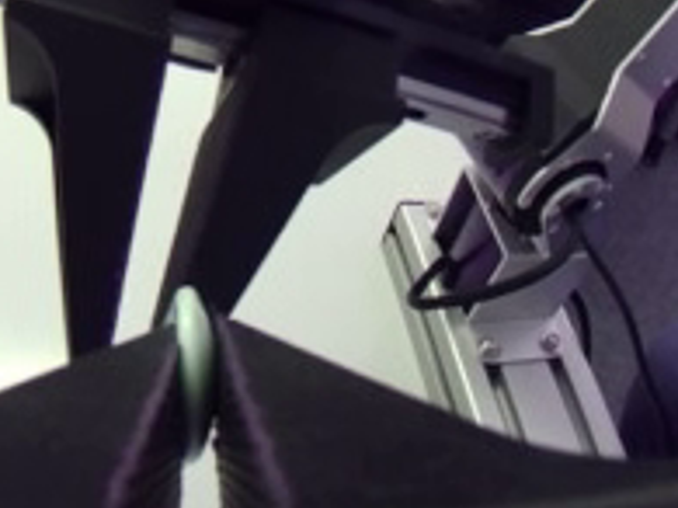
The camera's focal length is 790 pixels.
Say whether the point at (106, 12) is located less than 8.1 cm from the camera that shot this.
no
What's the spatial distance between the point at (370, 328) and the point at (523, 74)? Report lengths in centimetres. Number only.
29.3
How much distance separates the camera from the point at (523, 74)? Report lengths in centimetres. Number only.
17.4
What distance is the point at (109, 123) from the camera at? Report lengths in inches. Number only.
5.1
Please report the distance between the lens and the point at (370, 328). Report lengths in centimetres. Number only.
45.4
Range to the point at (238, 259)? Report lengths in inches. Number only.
5.5
